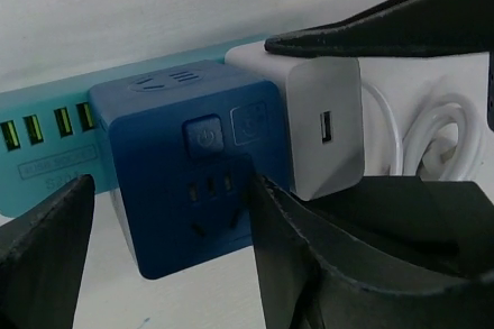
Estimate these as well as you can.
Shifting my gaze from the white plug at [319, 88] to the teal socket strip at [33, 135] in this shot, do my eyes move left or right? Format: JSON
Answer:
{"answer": "left"}
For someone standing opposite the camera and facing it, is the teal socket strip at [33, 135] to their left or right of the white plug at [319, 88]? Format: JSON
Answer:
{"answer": "right"}
